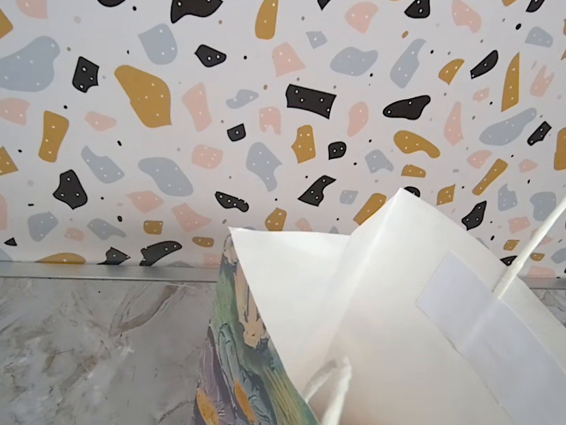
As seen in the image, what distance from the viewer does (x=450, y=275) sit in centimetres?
22.8

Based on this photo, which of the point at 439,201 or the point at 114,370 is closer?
the point at 114,370

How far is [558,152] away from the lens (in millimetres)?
586

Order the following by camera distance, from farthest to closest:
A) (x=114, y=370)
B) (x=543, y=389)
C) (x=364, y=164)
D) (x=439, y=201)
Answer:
(x=439, y=201)
(x=364, y=164)
(x=114, y=370)
(x=543, y=389)

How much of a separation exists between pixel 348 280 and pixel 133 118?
0.307 metres

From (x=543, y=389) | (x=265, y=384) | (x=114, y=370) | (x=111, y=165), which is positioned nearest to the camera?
(x=265, y=384)

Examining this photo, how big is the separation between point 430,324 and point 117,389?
0.307 meters

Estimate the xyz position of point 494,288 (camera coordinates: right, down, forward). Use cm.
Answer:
(9.9, 3.5, 21.1)

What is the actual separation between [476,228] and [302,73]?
0.334 m

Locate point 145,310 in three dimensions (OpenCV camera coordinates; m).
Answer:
(-0.149, 0.102, 0.489)

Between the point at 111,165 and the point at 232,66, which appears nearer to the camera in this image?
the point at 232,66

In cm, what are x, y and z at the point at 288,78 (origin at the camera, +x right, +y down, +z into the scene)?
(0.6, -11.6, 47.4)

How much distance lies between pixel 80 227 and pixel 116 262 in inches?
2.39

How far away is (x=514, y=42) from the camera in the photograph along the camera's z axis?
49.6 cm

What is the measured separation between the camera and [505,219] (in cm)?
63.7

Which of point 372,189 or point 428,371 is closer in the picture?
point 428,371

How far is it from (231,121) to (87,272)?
230 millimetres

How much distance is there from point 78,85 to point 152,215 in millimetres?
148

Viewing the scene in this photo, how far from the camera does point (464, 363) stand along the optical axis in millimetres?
227

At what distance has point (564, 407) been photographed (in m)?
0.183

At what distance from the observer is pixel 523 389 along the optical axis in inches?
7.82

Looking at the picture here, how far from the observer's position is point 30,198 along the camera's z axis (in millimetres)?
491

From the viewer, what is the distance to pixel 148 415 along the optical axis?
39.7cm
